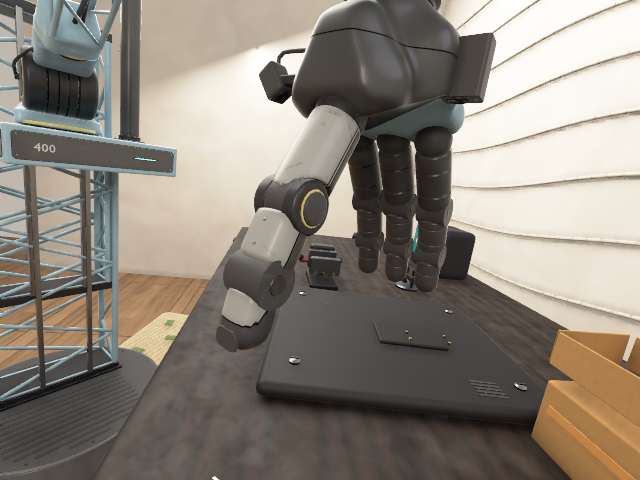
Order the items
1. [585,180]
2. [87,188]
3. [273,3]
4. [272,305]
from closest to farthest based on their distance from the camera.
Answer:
[272,305]
[87,188]
[585,180]
[273,3]

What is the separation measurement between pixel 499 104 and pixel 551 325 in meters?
1.48

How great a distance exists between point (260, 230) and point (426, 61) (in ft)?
0.40

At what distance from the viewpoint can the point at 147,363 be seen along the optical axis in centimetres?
114.4

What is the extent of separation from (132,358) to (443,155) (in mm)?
1318

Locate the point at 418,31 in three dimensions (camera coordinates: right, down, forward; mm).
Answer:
(51, -109, 164)

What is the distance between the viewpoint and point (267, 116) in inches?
102.60

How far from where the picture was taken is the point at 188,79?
2.47m

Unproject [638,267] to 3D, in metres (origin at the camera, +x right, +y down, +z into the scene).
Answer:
(1.079, 0.093, 1.066)

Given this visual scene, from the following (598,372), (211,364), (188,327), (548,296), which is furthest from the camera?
(548,296)

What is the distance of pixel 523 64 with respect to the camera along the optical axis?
5.521ft

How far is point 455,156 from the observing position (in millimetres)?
2238

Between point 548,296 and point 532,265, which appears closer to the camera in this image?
point 548,296

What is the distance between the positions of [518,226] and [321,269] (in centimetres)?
124.7

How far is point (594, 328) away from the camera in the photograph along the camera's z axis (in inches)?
46.70

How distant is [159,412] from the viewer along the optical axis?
38.7 centimetres

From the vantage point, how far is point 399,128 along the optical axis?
0.702 feet

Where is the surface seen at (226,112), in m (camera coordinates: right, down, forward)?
(-0.760, -1.036, 2.559)

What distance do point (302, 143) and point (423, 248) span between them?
155mm

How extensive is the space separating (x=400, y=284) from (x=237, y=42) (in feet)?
7.91

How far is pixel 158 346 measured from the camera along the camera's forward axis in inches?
62.59

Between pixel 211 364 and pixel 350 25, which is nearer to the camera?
pixel 350 25

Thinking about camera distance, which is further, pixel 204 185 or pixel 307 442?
pixel 204 185
